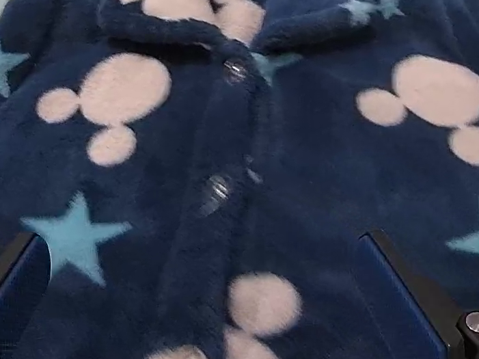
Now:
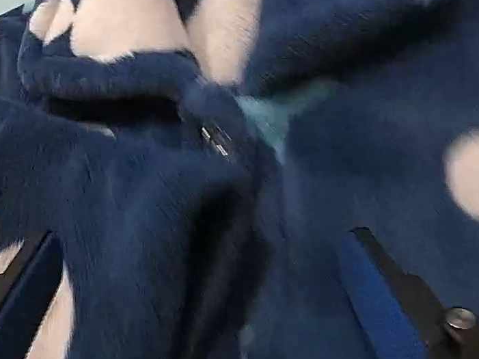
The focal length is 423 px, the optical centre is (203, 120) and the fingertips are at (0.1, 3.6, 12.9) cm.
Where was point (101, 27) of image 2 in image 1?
[167, 2]
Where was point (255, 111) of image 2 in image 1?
[258, 60]
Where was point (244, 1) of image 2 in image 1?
[250, 14]
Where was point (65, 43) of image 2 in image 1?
[137, 6]
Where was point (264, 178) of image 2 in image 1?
[260, 92]
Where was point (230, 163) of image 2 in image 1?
[243, 81]
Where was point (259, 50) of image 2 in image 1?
[263, 33]
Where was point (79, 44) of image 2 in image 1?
[149, 9]
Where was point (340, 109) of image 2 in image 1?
[304, 68]
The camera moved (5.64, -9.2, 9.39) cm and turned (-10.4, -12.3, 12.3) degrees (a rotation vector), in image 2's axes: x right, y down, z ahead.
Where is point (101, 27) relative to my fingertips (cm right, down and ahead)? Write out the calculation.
Same point in image 1: (167, 2)
Lens distortion: small
Without the rotation = (167, 2) rotated by (10.4, 12.3, -12.3) degrees = (224, -84)
Disparity in x = 224 − 101 = 123 px
Pixels from centre = 224 − 203 = 21 px
Depth = (focal length × move right − pixels from centre × move ahead) / disparity = (423 × 5.64 − 21 × 9.39) / 123 = (2385.72 − 197.19) / 123 = 2188.53 / 123 = 17.8 cm
Right of the camera ≈ -4.5 cm
Down from the camera ≈ -4.1 cm
Offset = (right, down, depth) − fingertips = (-4.5, -4.1, 17.8) − (0.1, 3.6, 12.9) = (-4.6, -7.7, 4.9) cm
Would the fingertips close on that exact spot? no
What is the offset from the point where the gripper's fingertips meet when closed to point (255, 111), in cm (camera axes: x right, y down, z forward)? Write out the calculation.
Same point in image 1: (258, 60)
Lens distortion: small
Without the rotation = (258, 60) rotated by (10.4, 12.3, -12.3) degrees = (334, -48)
Disparity in y = -48 − 111 = -159 px
Pixels from centre = -48 − 120 = -168 px
Depth = (focal length × move down − pixels from centre × move ahead) / disparity = (423 × (-9.2) − (-168) × 9.39) / (-159) = (-3891.6 − (-1577.52)) / (-159) = -2314.08 / (-159) = 14.6 cm
Right of the camera = (x − centre x) × depth / focal length = (255 − 203) × 14.6 / 423 = 1.8 cm
Down from the camera = (y − centre y) × depth / focal length = (111 − 120) × 14.6 / 423 = -0.3 cm
Offset = (right, down, depth) − fingertips = (1.8, -0.3, 14.6) − (0.1, 3.6, 12.9) = (1.7, -3.9, 1.7) cm
Would the fingertips close on that exact spot? no
